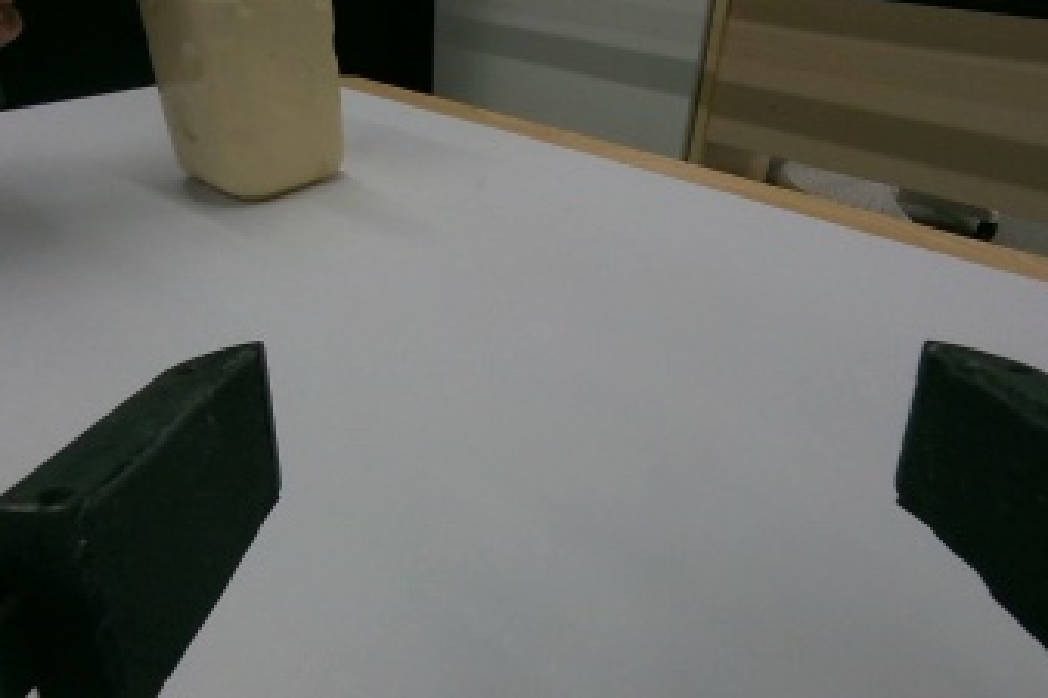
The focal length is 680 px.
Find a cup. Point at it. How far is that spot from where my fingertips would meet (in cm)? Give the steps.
Where the fingertips would meet: at (582, 364), depth: about 11.2 cm
Cup: at (240, 35), depth: about 33.9 cm
Ahead = object depth - fingertip depth = 33.9 - 11.2 = 22.7 cm
Right of the fingertips: about -15.5 cm
Down from the fingertips: about -15.3 cm
Distance = sqrt(ahead^2 + right^2 + down^2) = sqrt(22.7^2 + (-15.5)^2 + (-15.3)^2) = 31.5 cm
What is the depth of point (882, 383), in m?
0.270
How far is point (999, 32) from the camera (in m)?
1.147
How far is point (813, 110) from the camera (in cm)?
138.9
